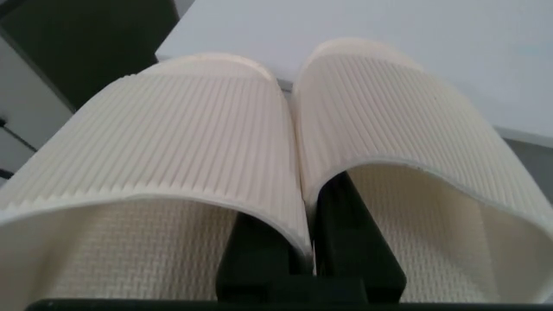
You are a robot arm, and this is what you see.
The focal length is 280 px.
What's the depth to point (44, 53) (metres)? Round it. 0.40 m
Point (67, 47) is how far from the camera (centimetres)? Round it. 43 cm
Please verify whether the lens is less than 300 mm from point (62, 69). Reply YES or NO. NO
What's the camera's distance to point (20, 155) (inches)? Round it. 16 in
